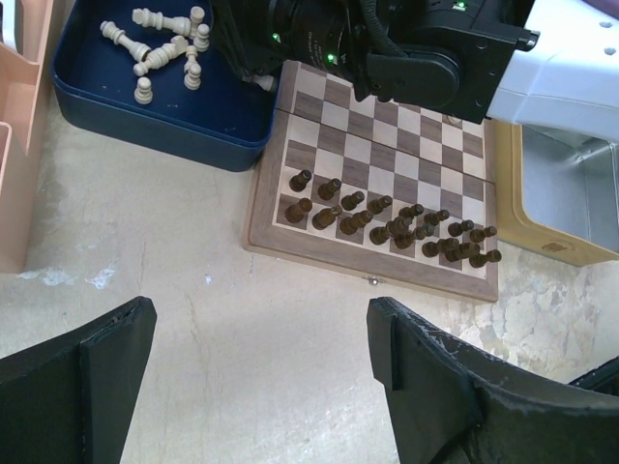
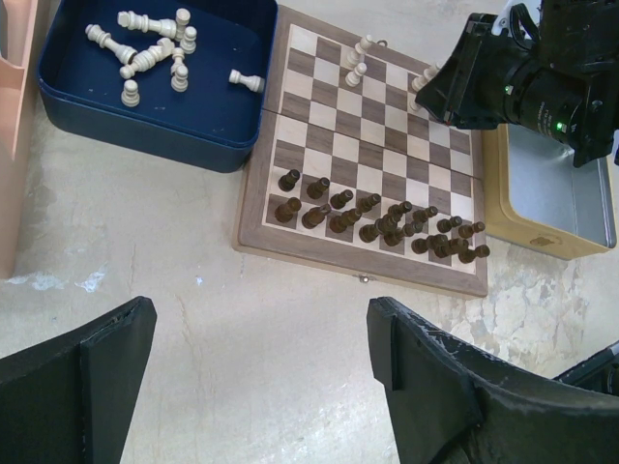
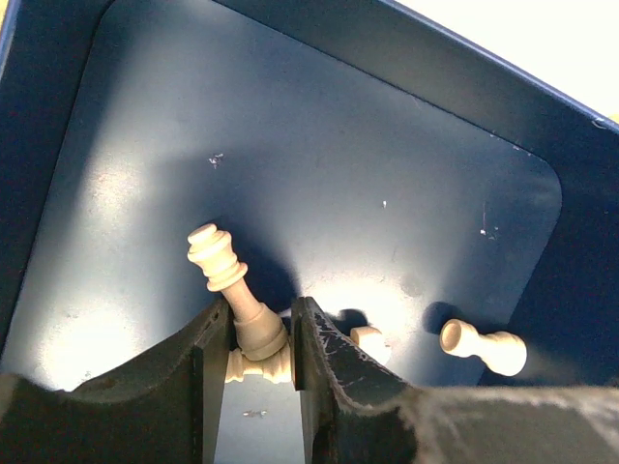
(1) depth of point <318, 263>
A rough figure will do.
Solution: 16 cm
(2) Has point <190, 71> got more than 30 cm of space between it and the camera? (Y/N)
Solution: N
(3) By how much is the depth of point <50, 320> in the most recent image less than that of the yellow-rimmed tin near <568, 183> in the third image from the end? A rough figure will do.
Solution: 47 cm
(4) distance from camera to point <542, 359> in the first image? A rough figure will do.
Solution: 50 cm
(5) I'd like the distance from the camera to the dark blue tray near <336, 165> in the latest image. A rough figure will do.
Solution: 15 cm
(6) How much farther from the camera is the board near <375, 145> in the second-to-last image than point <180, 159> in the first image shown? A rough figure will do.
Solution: 8 cm
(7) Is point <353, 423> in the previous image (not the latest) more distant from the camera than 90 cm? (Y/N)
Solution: N
